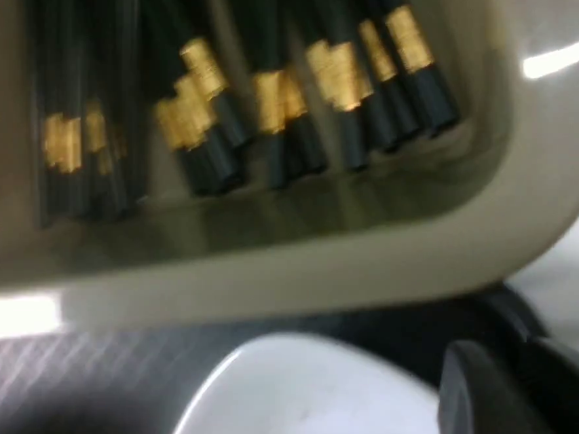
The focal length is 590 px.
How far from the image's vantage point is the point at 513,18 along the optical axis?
9.5cm

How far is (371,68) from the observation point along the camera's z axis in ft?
0.60

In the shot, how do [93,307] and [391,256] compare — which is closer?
[391,256]

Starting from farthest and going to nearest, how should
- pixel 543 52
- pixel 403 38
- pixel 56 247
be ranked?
1. pixel 56 247
2. pixel 403 38
3. pixel 543 52

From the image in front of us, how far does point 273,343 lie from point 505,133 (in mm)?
118

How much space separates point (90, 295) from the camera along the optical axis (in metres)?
0.14

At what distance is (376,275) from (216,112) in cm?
11.2

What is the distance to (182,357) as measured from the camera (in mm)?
223

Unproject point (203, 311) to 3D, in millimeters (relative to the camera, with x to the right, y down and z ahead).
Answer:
(-18, 20, 124)

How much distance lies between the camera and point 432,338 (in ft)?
0.59

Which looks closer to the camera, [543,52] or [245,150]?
[543,52]

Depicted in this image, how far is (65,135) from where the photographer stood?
0.767ft

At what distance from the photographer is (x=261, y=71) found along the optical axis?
0.644ft

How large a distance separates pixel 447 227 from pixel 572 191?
20 millimetres

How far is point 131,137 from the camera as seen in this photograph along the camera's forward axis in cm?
22.6

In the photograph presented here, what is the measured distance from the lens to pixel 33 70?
24.2 cm

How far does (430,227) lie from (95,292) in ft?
0.26

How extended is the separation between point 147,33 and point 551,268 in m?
0.16

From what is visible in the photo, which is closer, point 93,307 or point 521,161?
point 521,161

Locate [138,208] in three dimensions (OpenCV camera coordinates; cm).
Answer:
(-5.8, -0.3, 22.9)

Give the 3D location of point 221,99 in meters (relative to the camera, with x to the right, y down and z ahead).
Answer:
(-0.023, -0.039, 0.199)

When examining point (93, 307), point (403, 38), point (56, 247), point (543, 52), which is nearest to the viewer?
point (543, 52)
